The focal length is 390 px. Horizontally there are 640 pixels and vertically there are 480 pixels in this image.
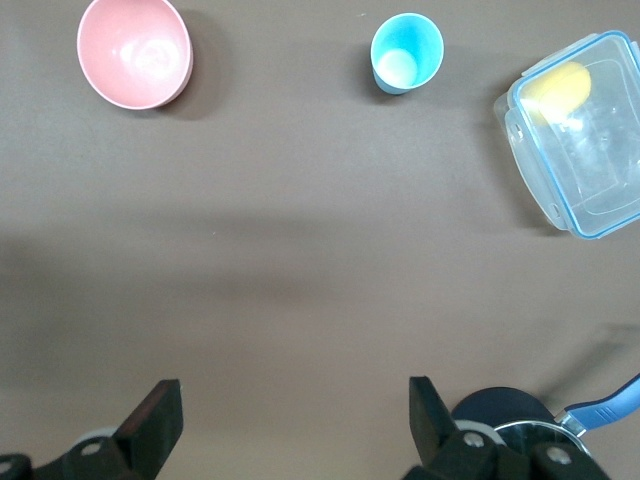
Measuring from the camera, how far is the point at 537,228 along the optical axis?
20.19 inches

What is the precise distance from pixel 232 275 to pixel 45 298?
0.941 ft

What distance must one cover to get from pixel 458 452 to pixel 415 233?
0.44 meters

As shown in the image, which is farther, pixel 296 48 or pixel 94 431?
pixel 94 431

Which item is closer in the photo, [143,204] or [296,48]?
[296,48]

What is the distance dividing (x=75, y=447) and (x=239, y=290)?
0.45 m

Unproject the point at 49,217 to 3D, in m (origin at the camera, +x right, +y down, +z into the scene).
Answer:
(-0.389, -0.034, 0.546)

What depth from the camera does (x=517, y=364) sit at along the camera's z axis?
1.794 ft

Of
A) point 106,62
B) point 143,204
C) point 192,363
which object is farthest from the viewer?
point 192,363

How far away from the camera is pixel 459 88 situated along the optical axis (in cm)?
48.8

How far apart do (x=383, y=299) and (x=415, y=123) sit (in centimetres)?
23.9

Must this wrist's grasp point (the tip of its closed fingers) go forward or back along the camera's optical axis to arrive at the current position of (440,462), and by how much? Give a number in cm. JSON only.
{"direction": "back", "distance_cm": 7.0}

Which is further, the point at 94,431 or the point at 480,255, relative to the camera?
the point at 94,431

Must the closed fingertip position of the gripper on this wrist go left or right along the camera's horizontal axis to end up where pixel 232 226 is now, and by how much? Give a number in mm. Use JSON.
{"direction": "left", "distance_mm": 113}

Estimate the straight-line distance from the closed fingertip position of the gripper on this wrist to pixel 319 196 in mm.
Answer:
376

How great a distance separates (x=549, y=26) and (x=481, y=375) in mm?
467

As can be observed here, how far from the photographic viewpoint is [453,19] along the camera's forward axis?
474 millimetres

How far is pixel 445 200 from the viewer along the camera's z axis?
51.3 cm

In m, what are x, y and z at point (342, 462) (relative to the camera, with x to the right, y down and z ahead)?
(0.031, 0.339, 0.589)

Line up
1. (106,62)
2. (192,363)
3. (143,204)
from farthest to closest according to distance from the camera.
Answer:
(192,363) → (143,204) → (106,62)

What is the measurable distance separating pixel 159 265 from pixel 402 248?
342 millimetres

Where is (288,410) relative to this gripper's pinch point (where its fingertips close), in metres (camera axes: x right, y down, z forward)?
(-0.040, 0.194, 0.414)

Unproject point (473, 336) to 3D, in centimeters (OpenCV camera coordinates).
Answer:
(21.3, 13.4, 54.3)

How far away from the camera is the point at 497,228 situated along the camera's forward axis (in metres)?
0.52

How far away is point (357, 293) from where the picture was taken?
54.1cm

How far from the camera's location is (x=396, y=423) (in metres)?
0.57

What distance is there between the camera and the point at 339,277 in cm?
53.8
